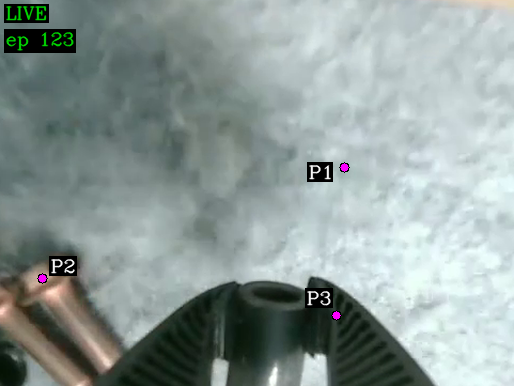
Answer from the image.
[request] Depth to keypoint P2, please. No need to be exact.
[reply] Looks like 16 cm.
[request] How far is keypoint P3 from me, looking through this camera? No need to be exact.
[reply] Close to 11 cm.
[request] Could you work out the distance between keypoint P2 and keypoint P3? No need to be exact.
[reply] Around 10 cm.
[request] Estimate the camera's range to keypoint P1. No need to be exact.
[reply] Roughly 16 cm.
